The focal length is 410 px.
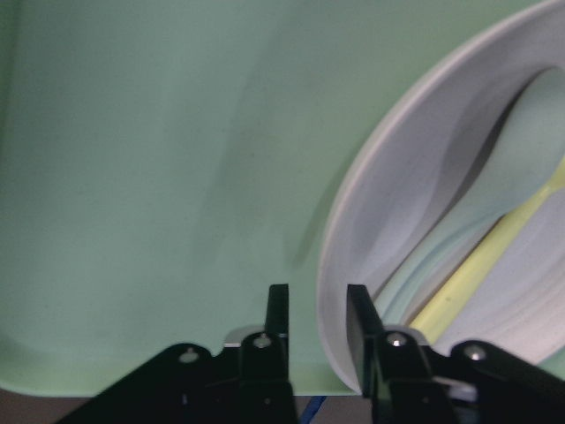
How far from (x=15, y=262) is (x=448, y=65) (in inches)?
6.20

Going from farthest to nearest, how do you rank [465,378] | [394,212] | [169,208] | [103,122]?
1. [394,212]
2. [169,208]
3. [103,122]
4. [465,378]

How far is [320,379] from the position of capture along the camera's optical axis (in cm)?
21.4

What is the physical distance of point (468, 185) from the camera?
0.572ft

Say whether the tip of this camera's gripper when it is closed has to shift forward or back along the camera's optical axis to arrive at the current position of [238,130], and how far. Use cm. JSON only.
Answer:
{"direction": "back", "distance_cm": 1.9}

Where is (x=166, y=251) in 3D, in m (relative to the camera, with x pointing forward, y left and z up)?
(0.154, 0.046, -0.015)

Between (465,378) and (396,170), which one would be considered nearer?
(465,378)

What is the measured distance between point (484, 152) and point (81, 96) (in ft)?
0.487

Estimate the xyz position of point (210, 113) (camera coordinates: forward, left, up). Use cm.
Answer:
(13.4, 2.6, 3.2)

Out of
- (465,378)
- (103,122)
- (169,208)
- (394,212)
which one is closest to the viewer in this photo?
(465,378)

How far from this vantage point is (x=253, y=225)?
16.0 cm

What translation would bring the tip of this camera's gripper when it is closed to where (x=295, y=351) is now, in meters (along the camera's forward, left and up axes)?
(0.043, 0.009, -0.030)

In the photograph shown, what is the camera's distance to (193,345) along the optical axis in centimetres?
11.2

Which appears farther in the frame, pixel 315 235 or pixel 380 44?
pixel 315 235

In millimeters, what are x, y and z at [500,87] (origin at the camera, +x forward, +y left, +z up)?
(152, -78, 45)

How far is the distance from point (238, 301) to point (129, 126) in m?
0.085

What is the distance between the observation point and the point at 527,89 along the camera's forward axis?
0.158 metres

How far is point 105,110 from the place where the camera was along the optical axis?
0.124m

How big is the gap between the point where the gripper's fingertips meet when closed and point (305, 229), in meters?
0.033

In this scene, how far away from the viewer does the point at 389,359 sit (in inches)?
4.12

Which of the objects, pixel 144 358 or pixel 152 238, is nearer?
pixel 152 238

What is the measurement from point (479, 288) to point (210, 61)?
6.97 inches

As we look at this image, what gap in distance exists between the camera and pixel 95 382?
165 mm

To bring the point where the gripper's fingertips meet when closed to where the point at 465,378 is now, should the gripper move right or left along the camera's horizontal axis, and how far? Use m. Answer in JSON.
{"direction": "right", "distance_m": 0.032}

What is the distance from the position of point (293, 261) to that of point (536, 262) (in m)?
0.142

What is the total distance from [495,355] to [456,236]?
3.43 inches

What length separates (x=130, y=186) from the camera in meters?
0.138
